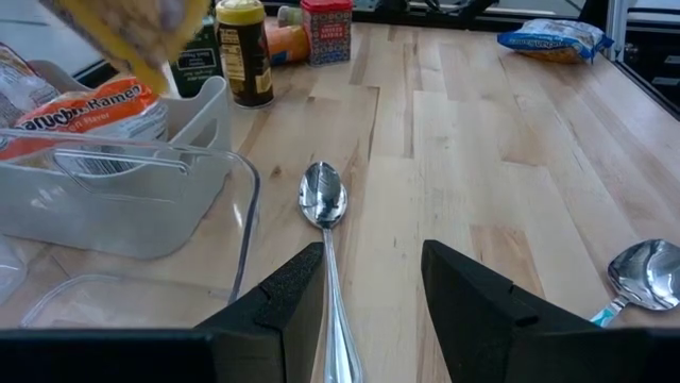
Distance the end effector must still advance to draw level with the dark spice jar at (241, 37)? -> 294 mm
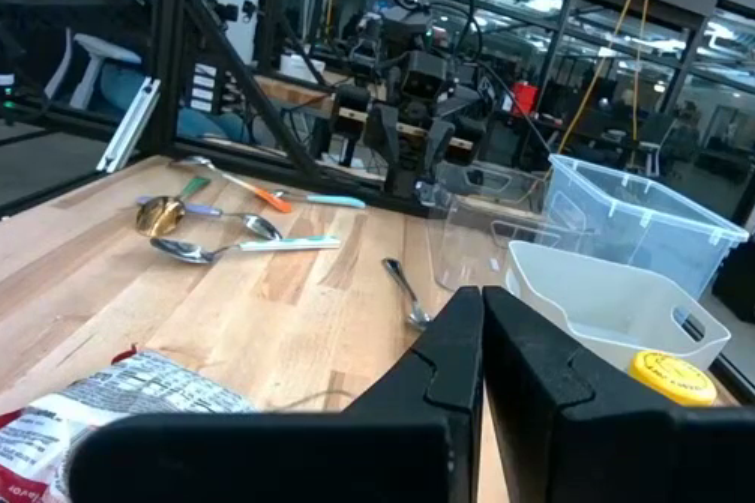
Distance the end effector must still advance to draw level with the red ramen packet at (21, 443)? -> 73 mm
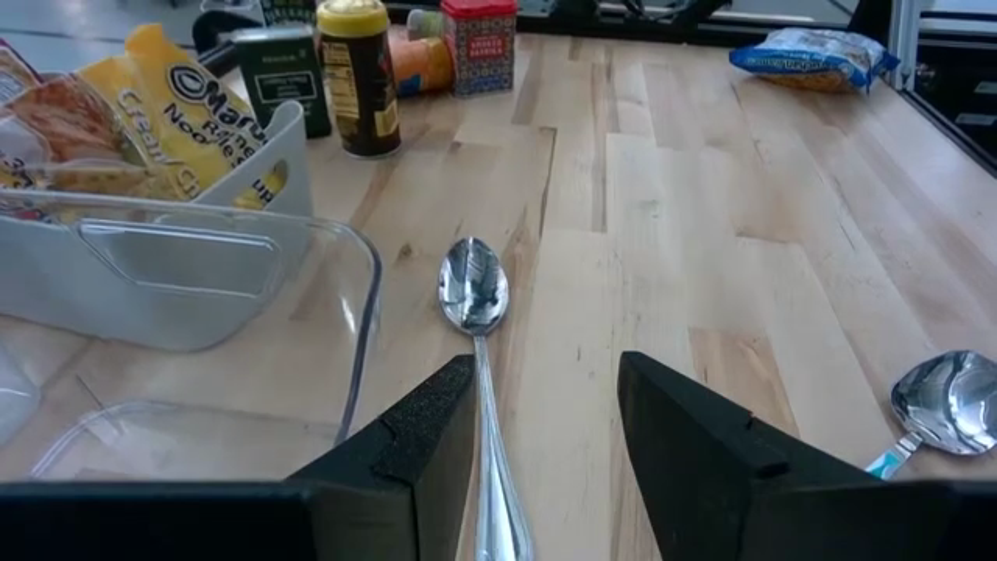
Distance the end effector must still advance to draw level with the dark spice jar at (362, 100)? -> 307 mm
